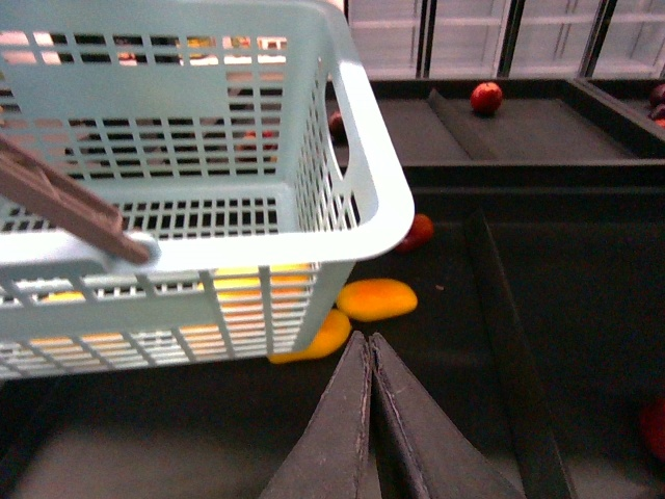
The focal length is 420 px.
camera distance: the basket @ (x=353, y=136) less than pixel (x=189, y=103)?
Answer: yes
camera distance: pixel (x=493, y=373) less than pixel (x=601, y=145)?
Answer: yes
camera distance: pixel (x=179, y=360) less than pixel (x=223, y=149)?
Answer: yes
